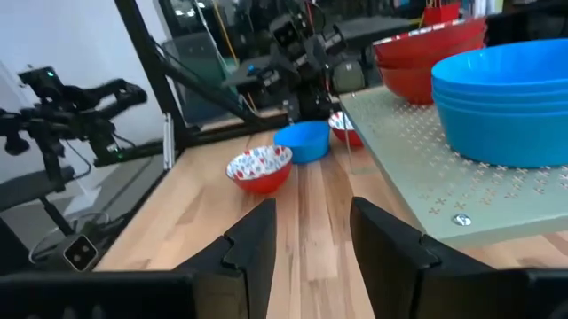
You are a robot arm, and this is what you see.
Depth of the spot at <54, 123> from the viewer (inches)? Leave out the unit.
28.2
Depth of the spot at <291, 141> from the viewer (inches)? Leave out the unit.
24.9
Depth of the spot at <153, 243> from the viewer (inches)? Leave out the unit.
18.1
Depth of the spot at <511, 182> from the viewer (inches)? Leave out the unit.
7.4
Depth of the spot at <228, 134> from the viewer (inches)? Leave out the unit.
32.2
